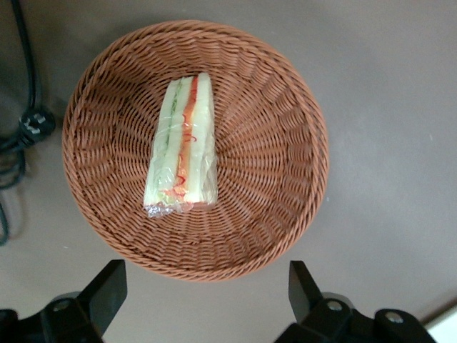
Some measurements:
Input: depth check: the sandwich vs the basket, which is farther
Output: The basket.
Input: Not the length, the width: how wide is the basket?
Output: Roughly 28.8 centimetres.
